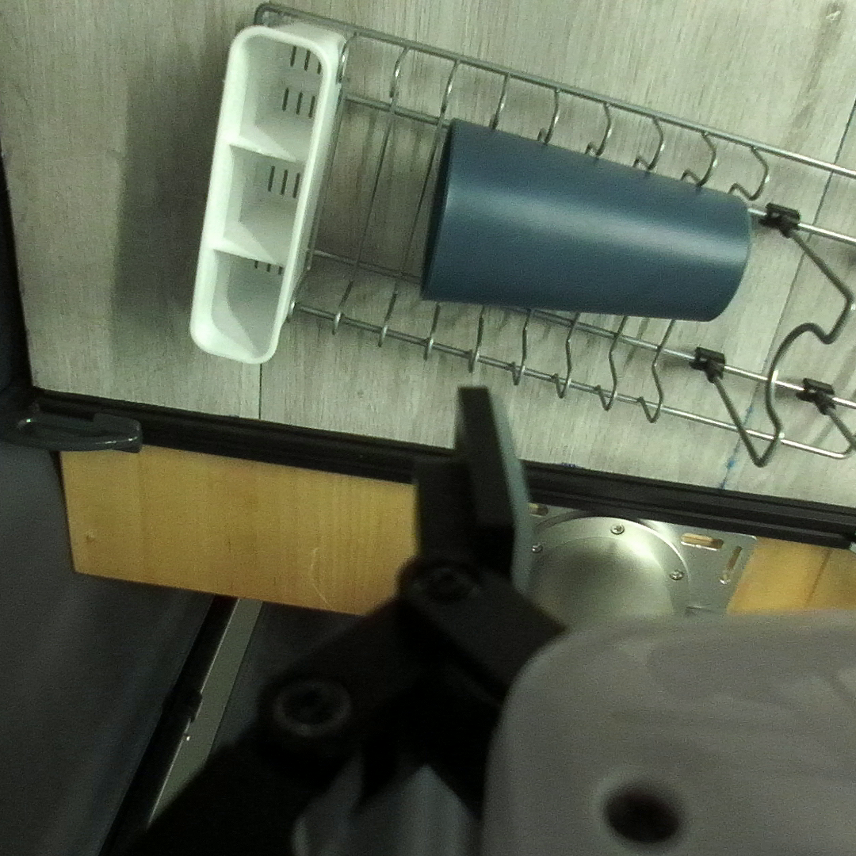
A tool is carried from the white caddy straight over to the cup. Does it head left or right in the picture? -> right
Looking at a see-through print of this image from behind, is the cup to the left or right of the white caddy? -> left
